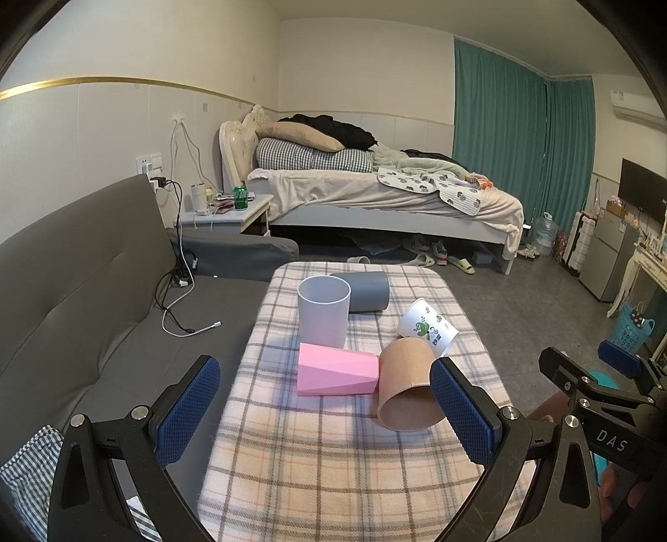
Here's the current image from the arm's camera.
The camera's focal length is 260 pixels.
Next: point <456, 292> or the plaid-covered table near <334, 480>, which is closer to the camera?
That's the plaid-covered table near <334, 480>.
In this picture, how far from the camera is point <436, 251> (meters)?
Estimated at 1.719 m.
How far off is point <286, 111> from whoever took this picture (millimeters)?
About 2443 mm from the camera.
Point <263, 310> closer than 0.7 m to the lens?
yes
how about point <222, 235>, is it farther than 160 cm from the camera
no
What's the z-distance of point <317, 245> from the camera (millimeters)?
1895 mm.
